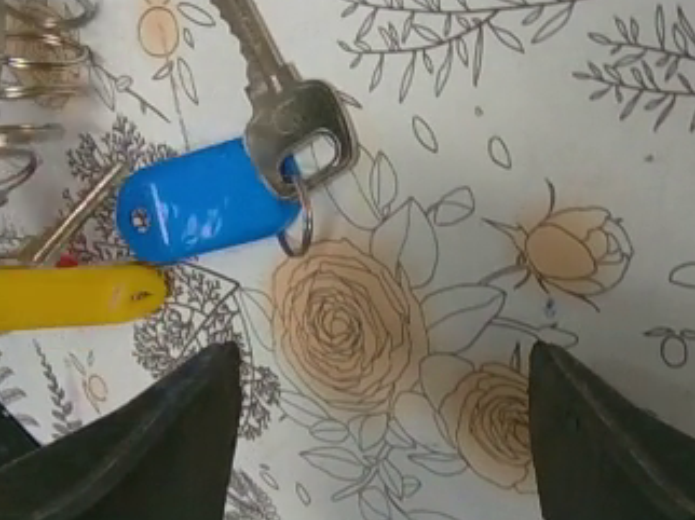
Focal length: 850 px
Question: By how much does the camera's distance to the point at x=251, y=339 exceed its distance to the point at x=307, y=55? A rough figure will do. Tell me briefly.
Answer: Roughly 30 millimeters.

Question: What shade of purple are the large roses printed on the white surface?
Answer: The roses aren't purple; they are a peachy orange.

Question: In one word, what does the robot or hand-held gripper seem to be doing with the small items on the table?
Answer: Picking

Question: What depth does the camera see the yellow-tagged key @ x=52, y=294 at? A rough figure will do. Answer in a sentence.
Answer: It's roughly 193 millimeters from the lens.

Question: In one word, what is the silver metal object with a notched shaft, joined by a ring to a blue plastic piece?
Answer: Key

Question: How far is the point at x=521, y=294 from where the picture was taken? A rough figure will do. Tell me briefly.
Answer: 155 millimeters, roughly.

